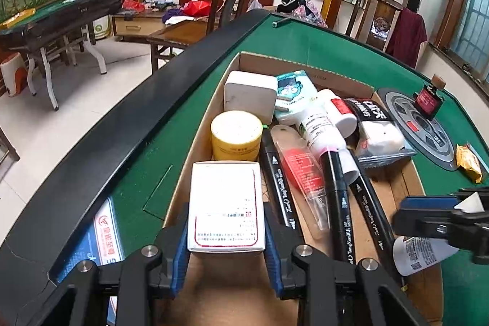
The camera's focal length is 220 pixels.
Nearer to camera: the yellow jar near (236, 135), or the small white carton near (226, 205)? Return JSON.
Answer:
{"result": "small white carton"}
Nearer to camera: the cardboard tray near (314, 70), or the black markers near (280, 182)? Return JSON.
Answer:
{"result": "black markers"}
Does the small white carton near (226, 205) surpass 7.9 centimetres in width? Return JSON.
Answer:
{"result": false}
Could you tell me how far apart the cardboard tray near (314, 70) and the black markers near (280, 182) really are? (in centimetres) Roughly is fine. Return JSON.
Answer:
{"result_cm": 18}
